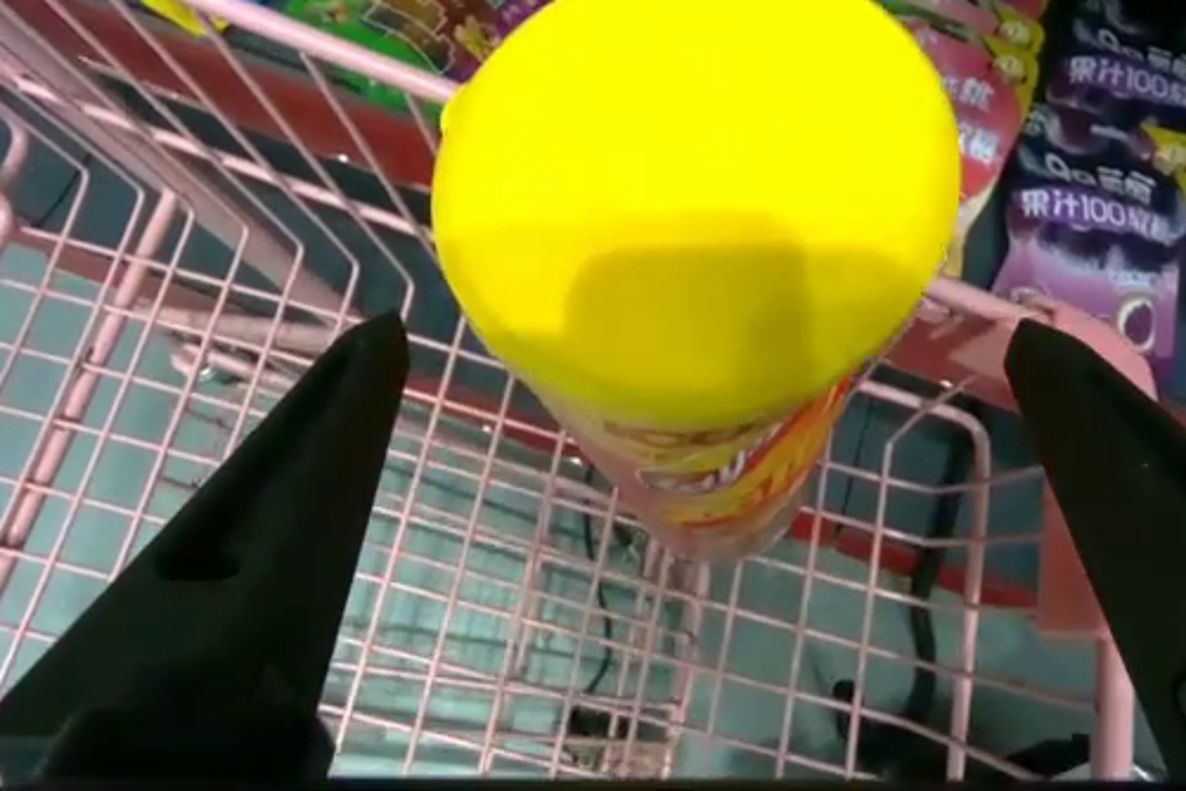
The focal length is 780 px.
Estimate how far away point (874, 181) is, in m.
0.088
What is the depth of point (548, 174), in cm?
9.3
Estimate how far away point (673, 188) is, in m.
0.090
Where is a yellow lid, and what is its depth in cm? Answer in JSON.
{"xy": [673, 266], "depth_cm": 8.8}
